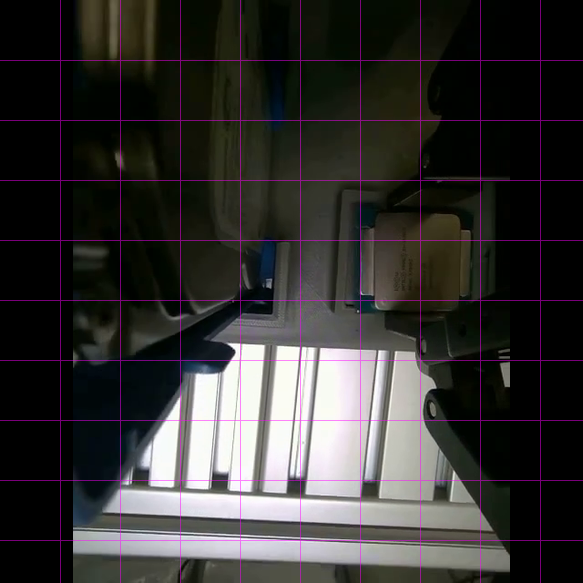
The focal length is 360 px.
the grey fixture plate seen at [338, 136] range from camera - 170mm
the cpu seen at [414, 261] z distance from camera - 139mm
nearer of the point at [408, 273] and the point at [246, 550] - the point at [408, 273]
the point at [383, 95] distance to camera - 170mm
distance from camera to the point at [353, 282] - 163mm
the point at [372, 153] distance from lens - 171mm
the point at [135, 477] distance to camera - 185mm
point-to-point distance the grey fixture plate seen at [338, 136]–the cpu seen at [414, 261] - 74mm
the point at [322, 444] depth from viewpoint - 188mm
